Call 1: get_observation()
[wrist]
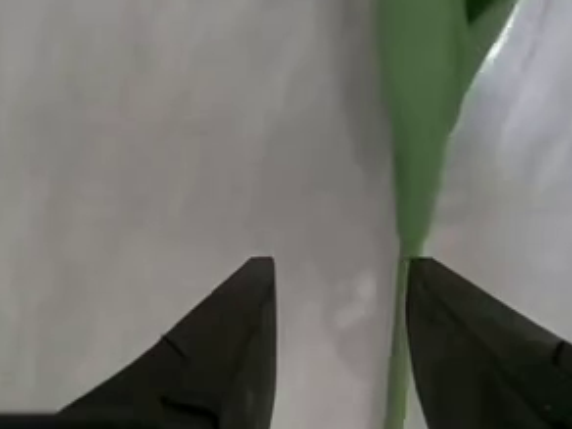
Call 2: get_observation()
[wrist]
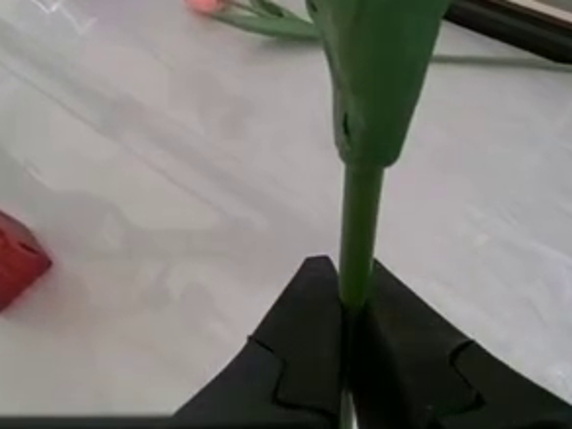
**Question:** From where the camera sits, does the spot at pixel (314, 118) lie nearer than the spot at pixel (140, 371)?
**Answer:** no

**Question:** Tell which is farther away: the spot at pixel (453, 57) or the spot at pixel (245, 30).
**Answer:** I'd go with the spot at pixel (245, 30).

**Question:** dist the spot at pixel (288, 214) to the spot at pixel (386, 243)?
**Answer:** Best guess: 7.1 cm.

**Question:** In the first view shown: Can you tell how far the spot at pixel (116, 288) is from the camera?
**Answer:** 15.0 cm from the camera.

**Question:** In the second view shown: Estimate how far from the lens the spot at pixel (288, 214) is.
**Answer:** Approximately 43.0 cm.

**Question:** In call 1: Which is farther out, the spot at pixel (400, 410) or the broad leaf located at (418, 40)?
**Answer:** The spot at pixel (400, 410) is the more distant one.

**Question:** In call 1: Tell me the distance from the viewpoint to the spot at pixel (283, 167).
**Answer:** Roughly 14.3 cm.

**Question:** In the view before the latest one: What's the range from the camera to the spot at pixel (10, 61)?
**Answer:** Estimated at 13.3 cm.

